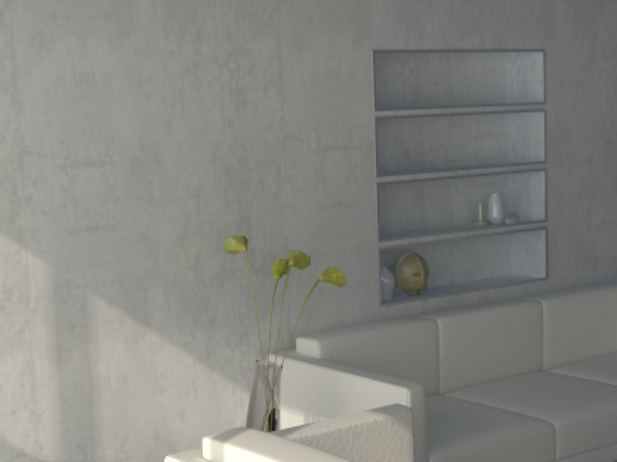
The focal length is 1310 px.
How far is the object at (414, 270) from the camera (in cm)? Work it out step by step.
Opposite edges: (412, 251), (412, 296)
Actual size: about 18.2 cm
Size in the image = 296 - 251 = 45 px
Depth = focal length * actual size / size in the image = 1310 * 18.2 / 45 = 529.8 cm
